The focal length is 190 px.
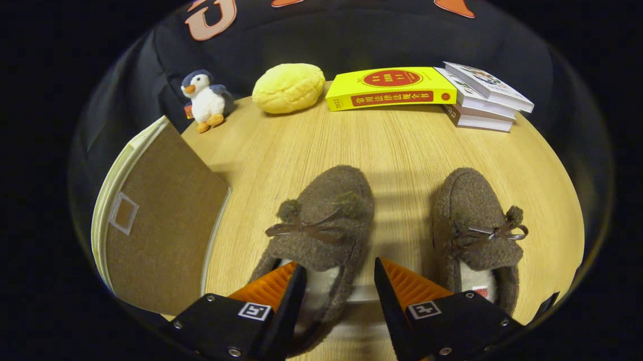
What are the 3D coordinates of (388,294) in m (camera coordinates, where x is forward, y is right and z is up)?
(0.085, 0.038, -0.078)

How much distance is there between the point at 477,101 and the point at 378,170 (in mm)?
275

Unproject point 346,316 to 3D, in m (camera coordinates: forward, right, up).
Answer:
(0.142, 0.021, -0.161)

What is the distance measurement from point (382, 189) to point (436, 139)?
0.502ft

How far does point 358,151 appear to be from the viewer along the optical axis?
0.287 m

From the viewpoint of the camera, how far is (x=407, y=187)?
0.744 ft

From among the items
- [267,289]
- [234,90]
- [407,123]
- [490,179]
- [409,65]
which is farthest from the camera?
[234,90]

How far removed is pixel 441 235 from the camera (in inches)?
5.27

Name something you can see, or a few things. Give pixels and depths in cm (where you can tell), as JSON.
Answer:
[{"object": "yellow book", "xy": [392, 88], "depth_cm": 30.3}, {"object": "round wooden table", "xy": [392, 140], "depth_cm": 28.7}, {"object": "storage box", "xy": [153, 225]}, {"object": "toy penguin", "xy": [205, 102], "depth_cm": 42.0}, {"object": "yellow bun-shaped squishy toy", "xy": [288, 87], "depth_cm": 34.0}]

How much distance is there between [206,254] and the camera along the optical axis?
215mm

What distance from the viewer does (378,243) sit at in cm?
19.1

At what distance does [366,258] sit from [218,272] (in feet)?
0.658

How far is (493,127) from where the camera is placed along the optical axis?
251mm

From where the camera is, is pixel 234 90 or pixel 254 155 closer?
pixel 254 155

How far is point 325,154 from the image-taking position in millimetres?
299

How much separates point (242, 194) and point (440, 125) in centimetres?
37.7

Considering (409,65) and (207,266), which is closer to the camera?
(207,266)

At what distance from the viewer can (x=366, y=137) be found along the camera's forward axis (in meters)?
0.305
